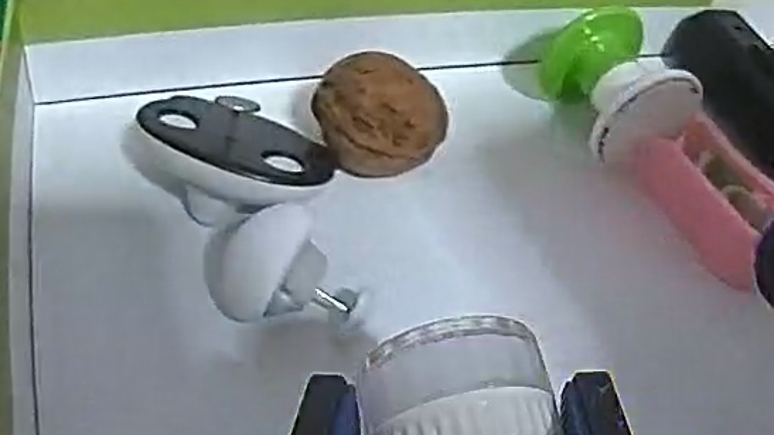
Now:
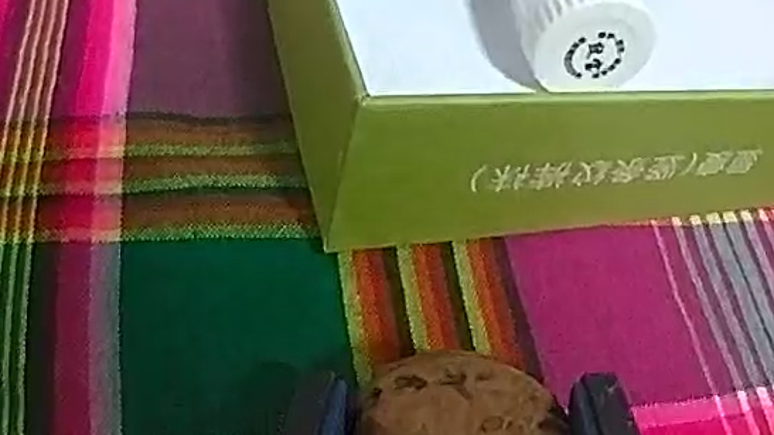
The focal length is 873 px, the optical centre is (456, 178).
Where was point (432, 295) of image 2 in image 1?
out of view
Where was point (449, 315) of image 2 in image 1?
out of view
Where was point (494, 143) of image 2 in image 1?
out of view
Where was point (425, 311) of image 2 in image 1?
out of view
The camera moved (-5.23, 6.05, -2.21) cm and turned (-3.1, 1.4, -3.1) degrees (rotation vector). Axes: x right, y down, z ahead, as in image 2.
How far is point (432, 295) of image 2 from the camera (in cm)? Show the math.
Match in image 1: out of view, so can't triangulate
Depth by eye ≈ 14.7 cm
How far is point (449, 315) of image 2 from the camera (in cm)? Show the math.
Match in image 1: out of view, so can't triangulate
Depth by eye ≈ 14.5 cm
